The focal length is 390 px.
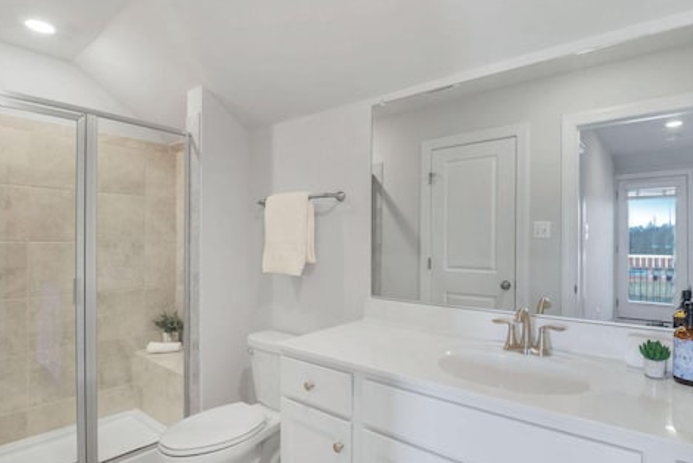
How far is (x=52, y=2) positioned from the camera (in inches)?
76.6

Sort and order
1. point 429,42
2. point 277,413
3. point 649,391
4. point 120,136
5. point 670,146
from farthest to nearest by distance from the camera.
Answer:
point 120,136, point 277,413, point 429,42, point 670,146, point 649,391

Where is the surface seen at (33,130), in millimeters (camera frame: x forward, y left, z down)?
(2017, 1540, -498)

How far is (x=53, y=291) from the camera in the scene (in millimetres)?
2137

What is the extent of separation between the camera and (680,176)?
1.11m

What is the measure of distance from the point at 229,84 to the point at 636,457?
2229mm

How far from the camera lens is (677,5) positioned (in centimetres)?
112

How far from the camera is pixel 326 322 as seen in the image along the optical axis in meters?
2.09

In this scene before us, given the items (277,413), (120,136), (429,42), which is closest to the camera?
(429,42)

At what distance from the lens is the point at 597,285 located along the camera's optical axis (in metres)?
1.27

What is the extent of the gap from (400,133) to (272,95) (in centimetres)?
77

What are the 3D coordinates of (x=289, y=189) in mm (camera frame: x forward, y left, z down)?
(2262, 318, -241)

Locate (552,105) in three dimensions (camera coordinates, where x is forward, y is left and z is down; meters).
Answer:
(1.38, -0.76, -0.46)

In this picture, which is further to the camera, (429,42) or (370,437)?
(429,42)

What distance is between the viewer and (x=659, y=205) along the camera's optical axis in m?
1.15

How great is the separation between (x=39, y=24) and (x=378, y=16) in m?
1.84

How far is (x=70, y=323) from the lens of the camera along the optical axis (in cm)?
211

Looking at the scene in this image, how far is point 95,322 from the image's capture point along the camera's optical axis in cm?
206

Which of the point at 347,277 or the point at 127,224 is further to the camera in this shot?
the point at 127,224

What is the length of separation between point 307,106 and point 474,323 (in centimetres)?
140

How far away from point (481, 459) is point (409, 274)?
2.99 ft

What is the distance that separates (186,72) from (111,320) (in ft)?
4.77
